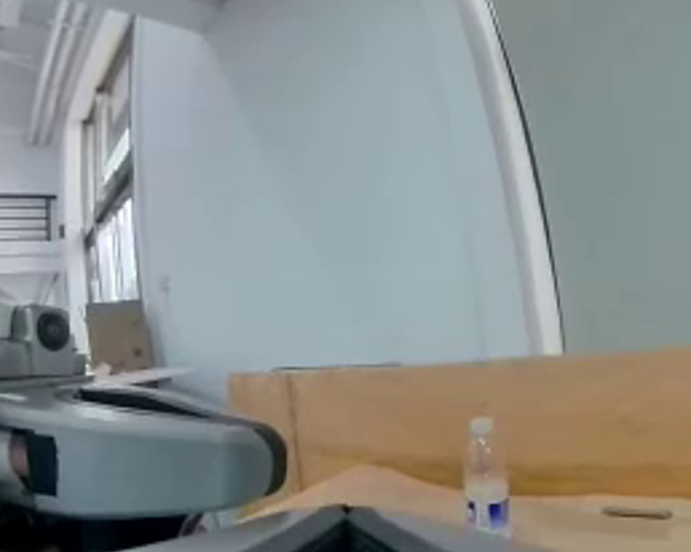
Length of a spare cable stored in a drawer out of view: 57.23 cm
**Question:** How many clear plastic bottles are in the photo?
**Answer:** One

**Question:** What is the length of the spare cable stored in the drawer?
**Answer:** 57.23 cm

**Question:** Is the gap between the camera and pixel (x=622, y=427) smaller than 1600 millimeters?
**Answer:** yes

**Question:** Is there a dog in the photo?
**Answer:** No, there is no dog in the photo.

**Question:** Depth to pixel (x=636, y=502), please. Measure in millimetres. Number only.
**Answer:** 564

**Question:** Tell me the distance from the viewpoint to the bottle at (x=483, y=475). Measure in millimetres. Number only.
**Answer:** 526

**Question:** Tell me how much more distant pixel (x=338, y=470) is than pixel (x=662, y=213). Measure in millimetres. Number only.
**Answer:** 362

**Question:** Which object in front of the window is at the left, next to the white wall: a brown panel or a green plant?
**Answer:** A brown panel is next to the white wall, in front of the window.

